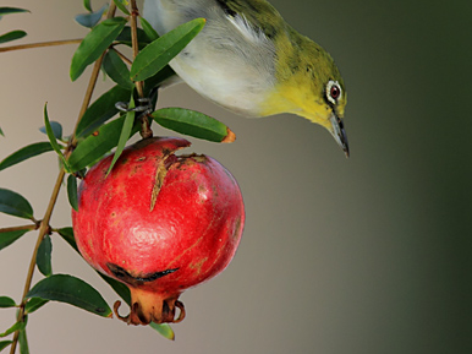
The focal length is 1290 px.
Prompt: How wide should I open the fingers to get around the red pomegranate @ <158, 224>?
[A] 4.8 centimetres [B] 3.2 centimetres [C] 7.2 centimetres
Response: A

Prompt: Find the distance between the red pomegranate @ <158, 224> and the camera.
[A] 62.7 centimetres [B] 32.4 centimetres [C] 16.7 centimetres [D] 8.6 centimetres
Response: B

